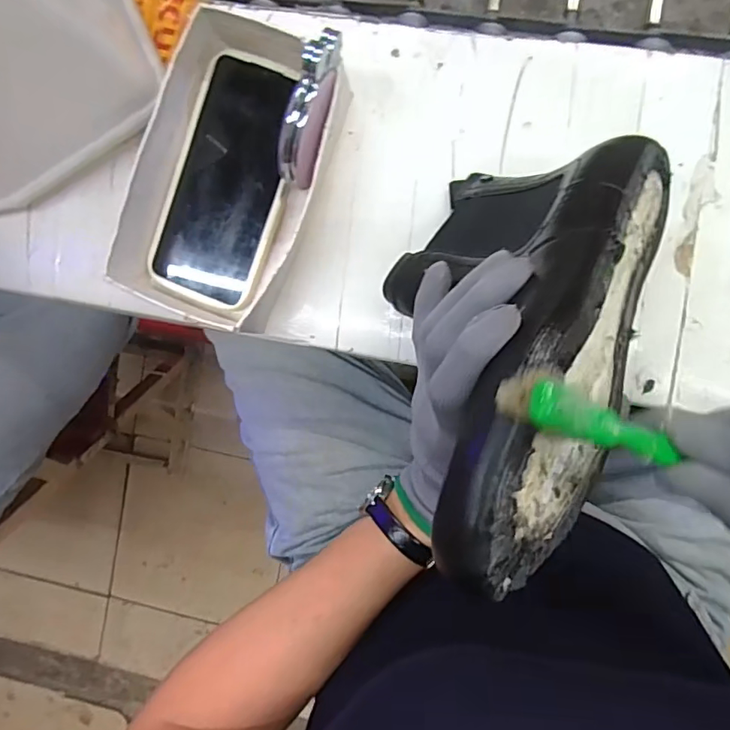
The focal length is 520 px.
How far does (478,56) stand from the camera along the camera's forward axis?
0.358 meters

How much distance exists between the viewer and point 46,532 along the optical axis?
1.225 m

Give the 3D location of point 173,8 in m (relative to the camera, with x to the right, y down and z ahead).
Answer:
(-0.133, -0.247, 0.362)

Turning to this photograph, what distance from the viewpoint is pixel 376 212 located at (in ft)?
1.227

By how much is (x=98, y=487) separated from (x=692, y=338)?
1.281 m

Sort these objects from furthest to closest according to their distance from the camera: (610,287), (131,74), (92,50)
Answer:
(131,74)
(92,50)
(610,287)

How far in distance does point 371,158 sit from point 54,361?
380 mm

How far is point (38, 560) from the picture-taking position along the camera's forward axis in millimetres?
1241

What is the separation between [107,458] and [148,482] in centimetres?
10.9

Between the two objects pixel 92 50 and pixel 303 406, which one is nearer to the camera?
pixel 92 50

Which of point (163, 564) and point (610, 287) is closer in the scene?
point (610, 287)

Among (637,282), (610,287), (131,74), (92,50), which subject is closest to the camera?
(610,287)

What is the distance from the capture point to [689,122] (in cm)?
34.4

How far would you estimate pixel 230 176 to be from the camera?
36.4 cm

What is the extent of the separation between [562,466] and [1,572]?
142.8 centimetres

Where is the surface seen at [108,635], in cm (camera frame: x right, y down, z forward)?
(-63.7, 67.2, 129.5)

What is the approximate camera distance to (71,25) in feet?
0.944

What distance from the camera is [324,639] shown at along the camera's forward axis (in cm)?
28.4

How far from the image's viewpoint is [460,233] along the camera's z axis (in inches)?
12.51

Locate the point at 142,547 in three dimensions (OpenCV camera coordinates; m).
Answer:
(-0.538, 0.442, 1.261)

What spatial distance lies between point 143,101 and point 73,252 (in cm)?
12.7

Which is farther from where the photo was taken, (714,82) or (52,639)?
(52,639)

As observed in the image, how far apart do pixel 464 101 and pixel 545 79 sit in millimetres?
55
